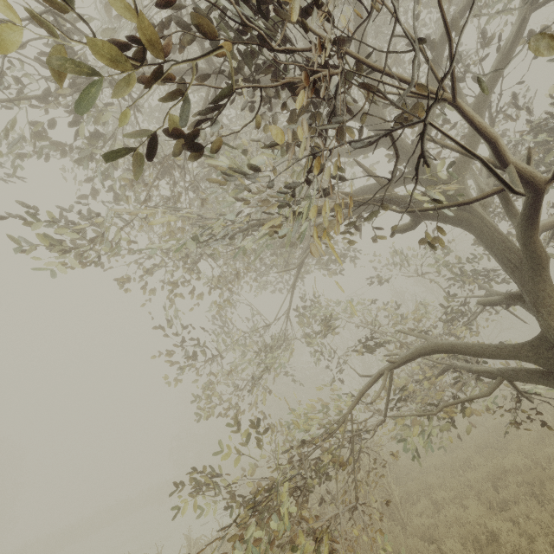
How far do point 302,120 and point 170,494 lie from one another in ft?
18.7

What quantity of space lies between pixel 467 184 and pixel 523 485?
846cm

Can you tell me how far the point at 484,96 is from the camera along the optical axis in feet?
14.6

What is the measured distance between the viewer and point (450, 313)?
769cm

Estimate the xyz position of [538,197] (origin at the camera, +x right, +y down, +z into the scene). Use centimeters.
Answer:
(280, -85, 296)

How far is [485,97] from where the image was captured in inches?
175

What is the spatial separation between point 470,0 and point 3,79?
6762 millimetres

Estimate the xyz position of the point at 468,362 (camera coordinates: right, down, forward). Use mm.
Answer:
(4091, 1819, 5910)

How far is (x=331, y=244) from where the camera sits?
1.63 meters

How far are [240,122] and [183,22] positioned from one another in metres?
8.98

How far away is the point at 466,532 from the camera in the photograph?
596cm

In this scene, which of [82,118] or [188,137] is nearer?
[188,137]

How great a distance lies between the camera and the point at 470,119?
238 cm

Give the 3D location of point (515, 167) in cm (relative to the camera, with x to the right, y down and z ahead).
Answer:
(240, -110, 279)

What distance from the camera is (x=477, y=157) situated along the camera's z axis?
6.55 feet

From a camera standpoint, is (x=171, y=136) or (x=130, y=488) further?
(x=130, y=488)

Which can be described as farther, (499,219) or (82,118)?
(499,219)

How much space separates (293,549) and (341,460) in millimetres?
1530

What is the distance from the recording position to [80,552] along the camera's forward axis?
78.9 ft

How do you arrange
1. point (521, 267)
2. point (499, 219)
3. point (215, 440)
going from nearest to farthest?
point (521, 267)
point (499, 219)
point (215, 440)

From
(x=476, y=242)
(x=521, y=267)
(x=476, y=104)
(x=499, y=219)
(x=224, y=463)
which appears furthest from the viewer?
(x=224, y=463)
